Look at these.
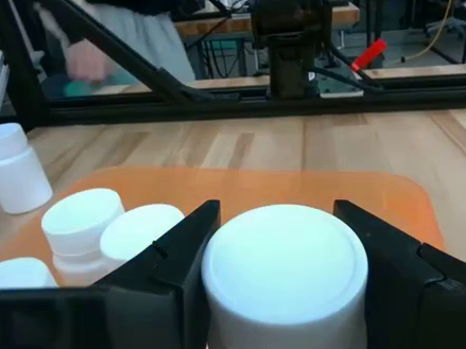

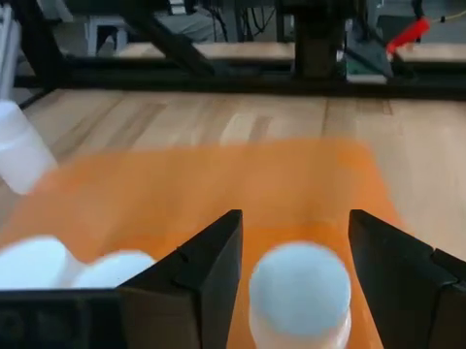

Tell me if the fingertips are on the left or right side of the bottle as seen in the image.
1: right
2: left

1

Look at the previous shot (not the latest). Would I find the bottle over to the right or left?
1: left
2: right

1

